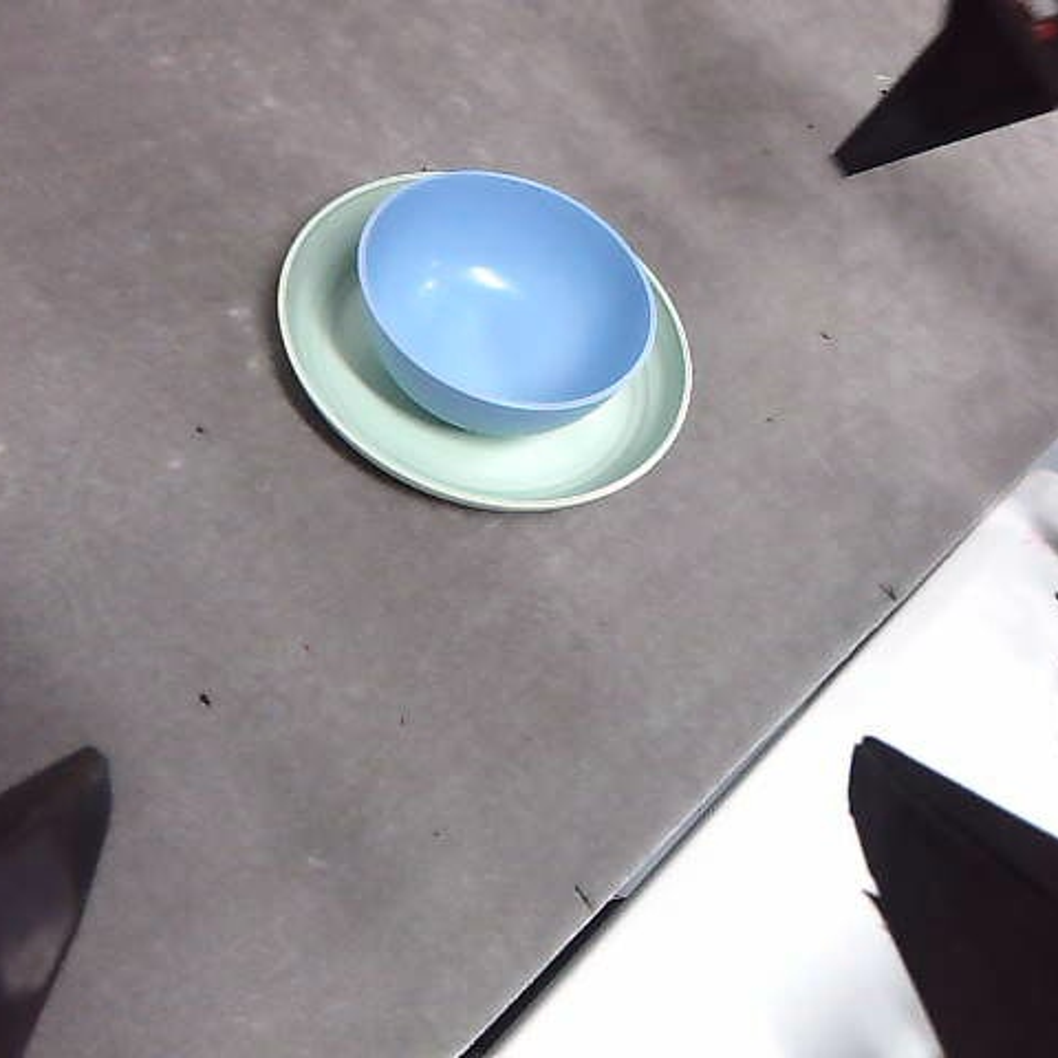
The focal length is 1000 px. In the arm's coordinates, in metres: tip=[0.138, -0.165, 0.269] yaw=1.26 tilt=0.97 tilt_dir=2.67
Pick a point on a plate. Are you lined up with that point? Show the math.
Plate: pixel (571, 463)
Spot straight below the gripper: (317, 1044)
Error right in the picture ≈ 0.096 m
Error up in the picture ≈ 0.246 m
Picture right, in the arm's axes = (cos(yaw), sin(yaw)) = (cos(1.26), sin(1.26)) = (0.306, 0.952)
Picture up, in the arm's axes = (-sin(yaw), cos(yaw)) = (-0.952, 0.306)
Move = error right * picture right + error up * picture up = 0.096 * (0.306, 0.952) + 0.246 * (-0.952, 0.306) = (-0.205, 0.167) m
New position = tip + move = (0.138, -0.165) + (-0.205, 0.167) = (-0.067, 0.002) m
Length of the move = sqrt((-0.205)^2 + 0.167^2) = 0.264 m
Lined up (within 0.02 m)? 0.264 >= 0.02, so no
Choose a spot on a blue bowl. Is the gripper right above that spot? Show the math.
Blue bowl: pixel (508, 298)
Spot straight below the gripper: (317, 1044)
Error right in the picture ≈ 0.063 m
Error up in the picture ≈ 0.337 m
Picture right, in the arm's axes = (cos(yaw), sin(yaw)) = (cos(1.26), sin(1.26)) = (0.306, 0.952)
Picture up, in the arm's axes = (-sin(yaw), cos(yaw)) = (-0.952, 0.306)
Move = error right * picture right + error up * picture up = 0.063 * (0.306, 0.952) + 0.337 * (-0.952, 0.306) = (-0.302, 0.163) m
New position = tip + move = (0.138, -0.165) + (-0.302, 0.163) = (-0.164, -0.002) m
Length of the move = sqrt((-0.302)^2 + 0.163^2) = 0.343 m
Lined up (within 0.02 m)? 0.343 >= 0.02, so no
